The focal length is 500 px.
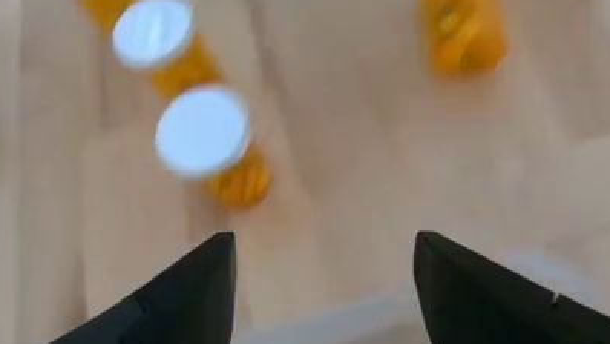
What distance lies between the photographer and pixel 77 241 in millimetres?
294

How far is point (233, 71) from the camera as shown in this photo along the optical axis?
0.319m

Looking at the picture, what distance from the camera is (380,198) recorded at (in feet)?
0.883

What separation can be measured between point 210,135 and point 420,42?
14.8cm

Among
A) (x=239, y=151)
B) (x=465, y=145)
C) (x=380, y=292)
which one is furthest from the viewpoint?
(x=465, y=145)

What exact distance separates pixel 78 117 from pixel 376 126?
199 mm

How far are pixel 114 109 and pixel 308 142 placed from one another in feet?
0.449

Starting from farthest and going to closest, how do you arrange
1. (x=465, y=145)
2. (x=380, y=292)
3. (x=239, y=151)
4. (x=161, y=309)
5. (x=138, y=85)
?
(x=138, y=85) → (x=465, y=145) → (x=380, y=292) → (x=239, y=151) → (x=161, y=309)

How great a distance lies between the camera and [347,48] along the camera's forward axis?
12.19 inches

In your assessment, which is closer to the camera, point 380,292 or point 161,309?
point 161,309

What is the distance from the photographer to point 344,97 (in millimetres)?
297

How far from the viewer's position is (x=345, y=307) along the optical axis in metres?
0.251

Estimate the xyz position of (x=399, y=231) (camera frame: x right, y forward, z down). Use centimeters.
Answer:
(4.8, 26.1, 3.0)

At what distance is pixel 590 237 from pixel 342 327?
0.126 m

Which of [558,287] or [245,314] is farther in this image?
[245,314]

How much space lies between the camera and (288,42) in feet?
1.049

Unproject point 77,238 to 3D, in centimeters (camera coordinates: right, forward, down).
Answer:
(-13.8, 29.4, 4.1)

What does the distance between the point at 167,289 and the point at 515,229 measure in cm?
21.5

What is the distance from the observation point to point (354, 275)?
0.841 ft

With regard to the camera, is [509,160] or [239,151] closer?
[239,151]

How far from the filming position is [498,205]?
257 mm

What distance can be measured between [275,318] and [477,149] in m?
0.138

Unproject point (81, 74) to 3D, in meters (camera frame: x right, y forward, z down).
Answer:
(-0.159, 0.343, -0.069)
